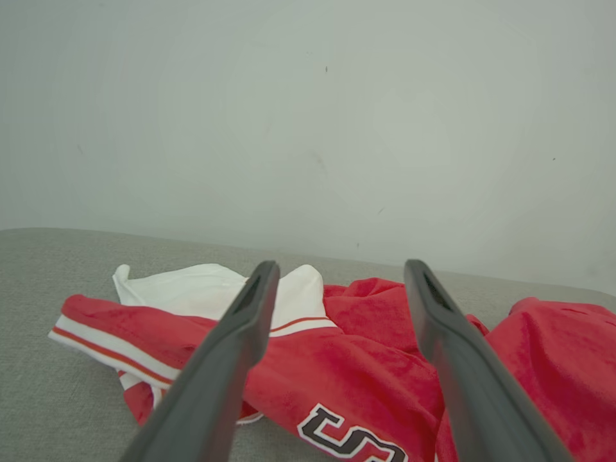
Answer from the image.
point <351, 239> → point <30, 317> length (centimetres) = 53.4
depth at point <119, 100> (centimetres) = 51.8
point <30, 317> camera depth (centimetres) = 24.5
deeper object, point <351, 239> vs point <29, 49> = point <351, 239>
